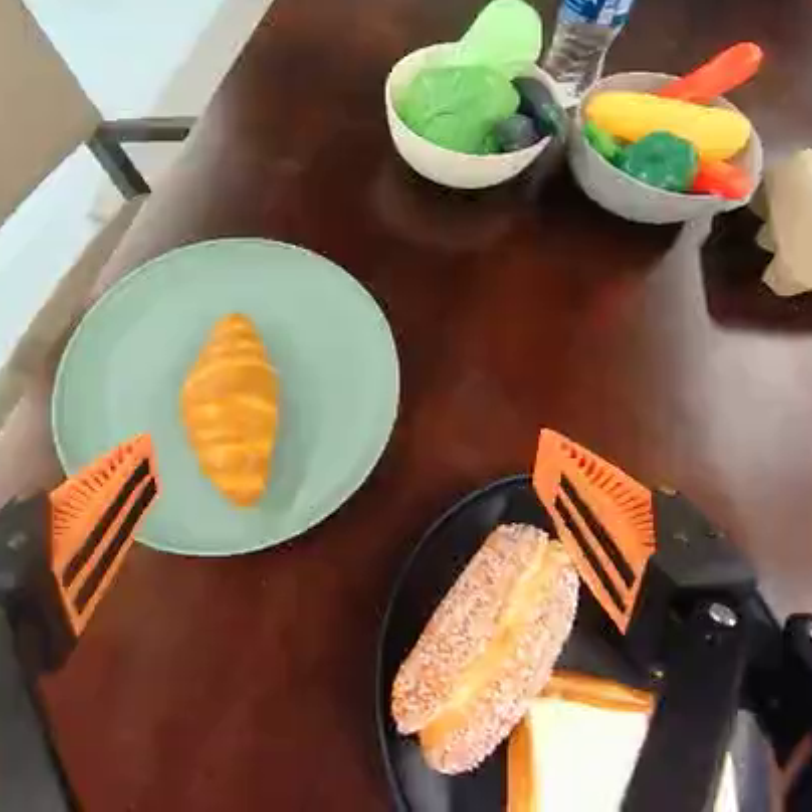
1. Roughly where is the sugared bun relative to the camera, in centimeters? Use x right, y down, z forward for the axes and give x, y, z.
(7.4, 15.3, 25.2)
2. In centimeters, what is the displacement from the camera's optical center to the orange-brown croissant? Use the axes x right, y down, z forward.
(-8.1, 4.2, 32.4)
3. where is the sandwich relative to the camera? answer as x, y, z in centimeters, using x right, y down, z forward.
(12.1, 21.0, 24.2)
